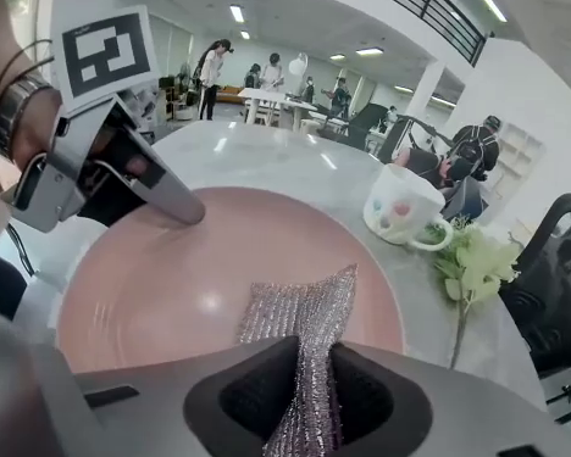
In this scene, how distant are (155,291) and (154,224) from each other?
6.6cm

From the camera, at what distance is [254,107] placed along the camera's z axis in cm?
143.7

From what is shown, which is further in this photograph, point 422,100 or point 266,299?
point 422,100

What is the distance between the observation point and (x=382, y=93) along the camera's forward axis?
3.608m

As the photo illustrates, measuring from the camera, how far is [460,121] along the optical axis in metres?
2.400

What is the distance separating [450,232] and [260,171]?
0.312 metres

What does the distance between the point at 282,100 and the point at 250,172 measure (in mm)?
1421

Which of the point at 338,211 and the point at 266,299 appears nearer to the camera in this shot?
the point at 266,299

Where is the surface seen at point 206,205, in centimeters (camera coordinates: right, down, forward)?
(-8.5, -2.6, 19.8)

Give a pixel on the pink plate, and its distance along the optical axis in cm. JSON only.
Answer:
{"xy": [200, 278], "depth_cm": 15.3}

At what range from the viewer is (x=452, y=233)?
178 mm

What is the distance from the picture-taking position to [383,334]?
0.372 feet

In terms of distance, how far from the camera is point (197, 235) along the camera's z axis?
0.182 meters

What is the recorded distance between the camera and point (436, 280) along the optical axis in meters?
0.200

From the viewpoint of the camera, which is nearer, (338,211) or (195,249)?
(195,249)

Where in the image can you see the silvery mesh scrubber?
[303, 346]

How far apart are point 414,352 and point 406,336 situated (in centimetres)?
1.7

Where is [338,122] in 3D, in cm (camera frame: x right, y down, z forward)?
(67.0, -144.2, 227.7)

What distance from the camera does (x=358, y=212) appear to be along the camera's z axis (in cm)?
29.0
